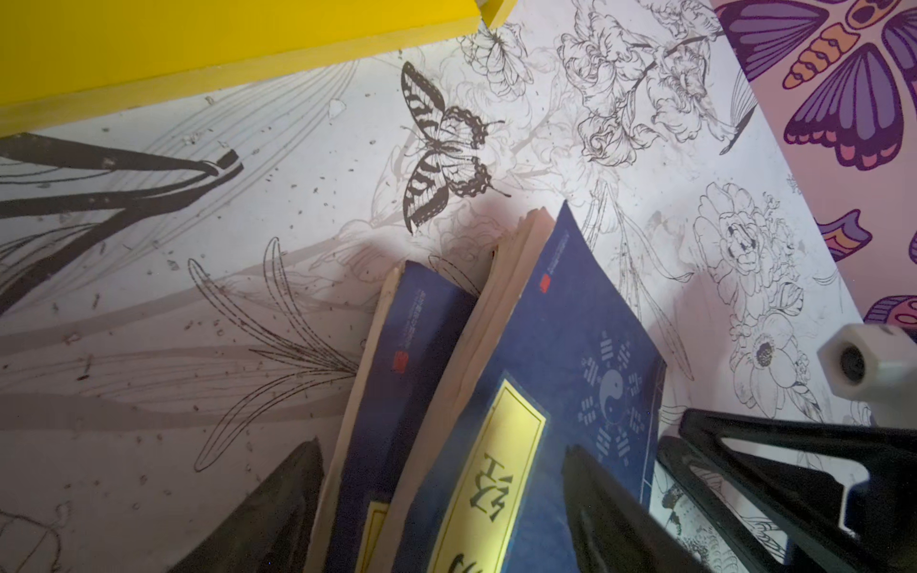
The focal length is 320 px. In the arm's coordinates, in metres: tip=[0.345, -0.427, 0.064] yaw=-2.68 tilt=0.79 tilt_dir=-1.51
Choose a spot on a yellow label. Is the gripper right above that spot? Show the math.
Yellow label: pixel (475, 530)
Going straight down, the gripper lands at: (431, 461)
Offset right in the picture ≈ 0.013 m
Offset up in the picture ≈ -0.019 m
Picture right, in the arm's axes = (cos(yaw), sin(yaw)) = (cos(-2.68), sin(-2.68)) = (-0.895, -0.445)
Picture up, in the arm's axes = (-sin(yaw), cos(yaw)) = (0.445, -0.895)
Move = offset right · picture right + offset up · picture up = 0.013 · (-0.895, -0.445) + (-0.019) · (0.445, -0.895) = (-0.020, 0.011) m
Target = tip + move = (0.345, -0.427) + (-0.020, 0.011) = (0.325, -0.416) m
Length of the move = √((-0.020)² + 0.011²) = 0.023 m
Lined up (within 0.02 m)? 0.023 ≥ 0.02, so no
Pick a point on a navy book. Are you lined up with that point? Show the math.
Navy book: pixel (431, 307)
Going straight down, the gripper lands at: (431, 461)
Offset right in the picture ≈ 0.006 m
Offset up in the picture ≈ 0.048 m
Picture right, in the arm's axes = (cos(yaw), sin(yaw)) = (cos(-2.68), sin(-2.68)) = (-0.895, -0.445)
Picture up, in the arm's axes = (-sin(yaw), cos(yaw)) = (0.445, -0.895)
Move = offset right · picture right + offset up · picture up = 0.006 · (-0.895, -0.445) + 0.048 · (0.445, -0.895) = (0.016, -0.046) m
Target = tip + move = (0.345, -0.427) + (0.016, -0.046) = (0.361, -0.473) m
Length of the move = √(0.016² + (-0.046)²) = 0.049 m
Lined up (within 0.02 m)? 0.049 ≥ 0.02, so no
